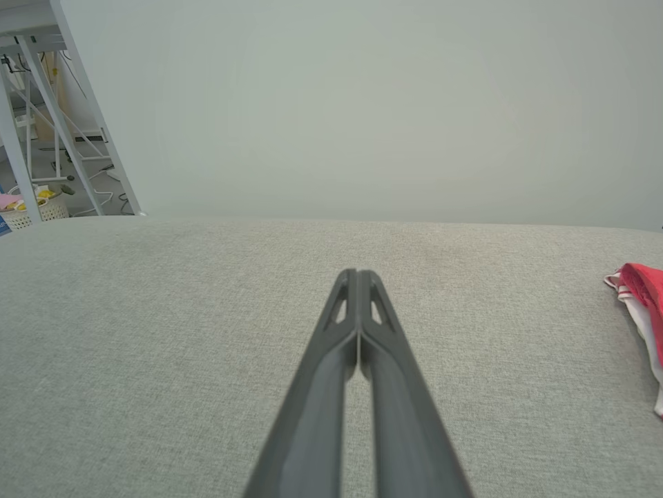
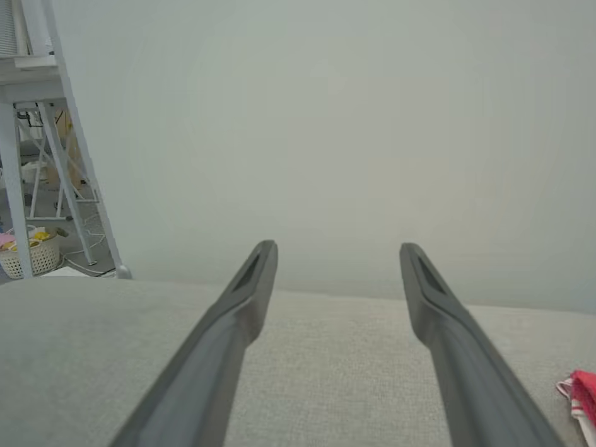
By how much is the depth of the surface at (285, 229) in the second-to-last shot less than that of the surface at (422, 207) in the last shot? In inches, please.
3.6 inches.
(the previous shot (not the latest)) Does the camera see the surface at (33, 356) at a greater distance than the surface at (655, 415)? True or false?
True.
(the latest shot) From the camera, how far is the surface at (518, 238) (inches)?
21.1 inches.
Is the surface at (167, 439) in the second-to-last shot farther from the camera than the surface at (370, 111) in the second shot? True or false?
False.
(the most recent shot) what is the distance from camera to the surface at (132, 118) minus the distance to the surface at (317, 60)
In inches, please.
7.0 inches.
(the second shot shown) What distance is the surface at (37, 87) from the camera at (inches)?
39.2 inches.
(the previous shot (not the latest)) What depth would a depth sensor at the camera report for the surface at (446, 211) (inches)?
26.2 inches.
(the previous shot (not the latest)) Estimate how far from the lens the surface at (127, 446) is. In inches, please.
9.0 inches.
